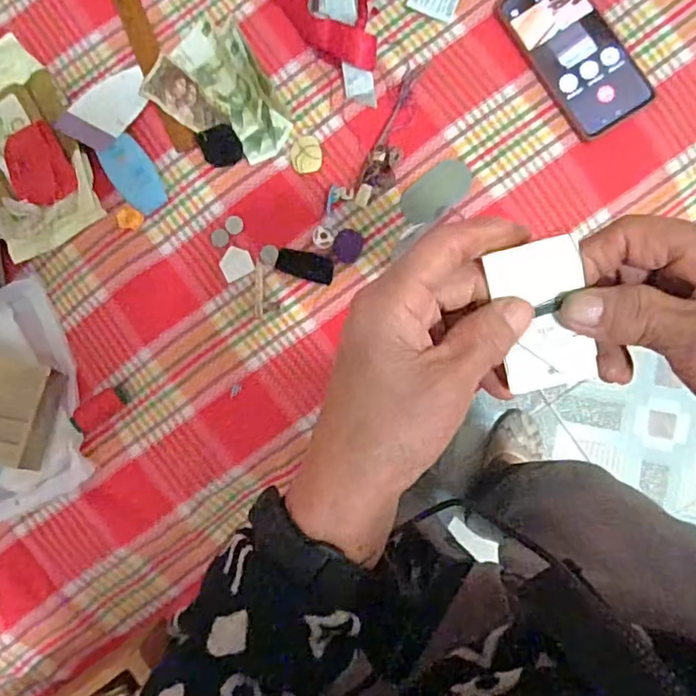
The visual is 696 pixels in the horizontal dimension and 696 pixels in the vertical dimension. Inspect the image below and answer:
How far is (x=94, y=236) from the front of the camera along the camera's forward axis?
0.624 m

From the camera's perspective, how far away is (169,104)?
614 millimetres

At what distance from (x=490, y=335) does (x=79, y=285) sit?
1.629 feet

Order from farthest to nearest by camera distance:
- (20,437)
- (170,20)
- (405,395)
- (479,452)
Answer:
1. (479,452)
2. (170,20)
3. (20,437)
4. (405,395)

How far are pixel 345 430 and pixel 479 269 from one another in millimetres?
98

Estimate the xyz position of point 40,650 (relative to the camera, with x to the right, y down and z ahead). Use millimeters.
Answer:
(-317, 312, 626)

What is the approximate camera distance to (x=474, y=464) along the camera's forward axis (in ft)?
3.884

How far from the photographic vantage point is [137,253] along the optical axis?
0.624m

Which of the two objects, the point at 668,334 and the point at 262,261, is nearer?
the point at 668,334

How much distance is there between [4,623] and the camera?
2.013 feet

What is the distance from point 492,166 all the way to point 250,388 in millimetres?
322

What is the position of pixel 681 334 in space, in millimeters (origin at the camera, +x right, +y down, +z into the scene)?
(138, -6, 258)

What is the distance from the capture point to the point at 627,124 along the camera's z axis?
1.938 ft

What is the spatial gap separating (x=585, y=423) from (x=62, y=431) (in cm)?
97.8

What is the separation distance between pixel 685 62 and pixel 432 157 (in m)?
0.253

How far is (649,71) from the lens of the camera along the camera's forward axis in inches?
23.22

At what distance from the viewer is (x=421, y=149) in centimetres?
59.8

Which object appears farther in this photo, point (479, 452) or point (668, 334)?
point (479, 452)

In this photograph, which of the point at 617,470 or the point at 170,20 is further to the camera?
the point at 617,470

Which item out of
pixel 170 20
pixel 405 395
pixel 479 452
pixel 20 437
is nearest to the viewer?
pixel 405 395

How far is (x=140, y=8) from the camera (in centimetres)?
62.9

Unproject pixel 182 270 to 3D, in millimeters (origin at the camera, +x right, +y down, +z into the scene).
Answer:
(-171, -80, 622)

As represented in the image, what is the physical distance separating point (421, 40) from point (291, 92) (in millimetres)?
137
